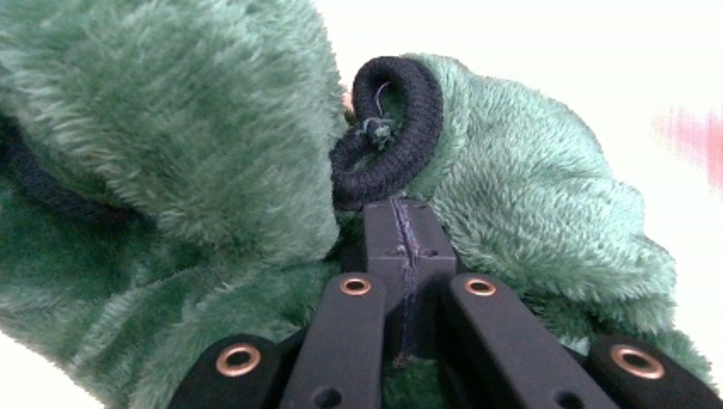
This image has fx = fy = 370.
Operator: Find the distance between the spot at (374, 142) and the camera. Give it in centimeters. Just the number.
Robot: 11.6
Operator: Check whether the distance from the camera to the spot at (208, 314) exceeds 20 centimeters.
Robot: Nope
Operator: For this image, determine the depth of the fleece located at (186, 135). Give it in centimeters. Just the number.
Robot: 7.4
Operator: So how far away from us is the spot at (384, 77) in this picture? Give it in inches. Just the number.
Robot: 4.5
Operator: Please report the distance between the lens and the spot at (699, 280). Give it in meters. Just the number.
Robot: 0.136
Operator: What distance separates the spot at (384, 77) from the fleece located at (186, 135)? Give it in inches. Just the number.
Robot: 2.5
